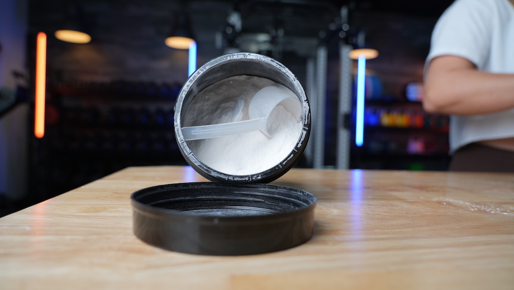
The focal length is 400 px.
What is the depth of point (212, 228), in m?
0.183
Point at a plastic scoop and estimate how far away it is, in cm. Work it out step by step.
Pixel: (255, 115)
Opposite edges: (184, 139), (297, 97)
Size in pixels = √((297 - 184)² + (139 - 97)²) = 121 px
True size ≈ 8.7 cm
Distance from the camera = focal length × true size / size in pixels = 400 × 8.7 / 121 = 28.8 cm
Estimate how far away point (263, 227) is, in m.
0.187
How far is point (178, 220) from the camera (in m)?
0.185
